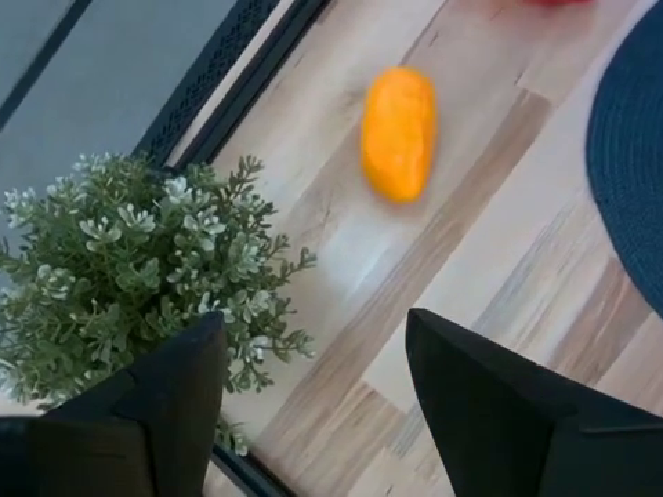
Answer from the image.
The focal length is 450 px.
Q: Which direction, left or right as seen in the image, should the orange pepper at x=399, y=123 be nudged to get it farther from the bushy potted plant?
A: right
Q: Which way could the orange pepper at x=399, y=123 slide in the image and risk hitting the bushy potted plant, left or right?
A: left
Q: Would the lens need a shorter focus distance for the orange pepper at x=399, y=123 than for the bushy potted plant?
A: no
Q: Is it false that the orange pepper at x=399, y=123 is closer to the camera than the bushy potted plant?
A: yes
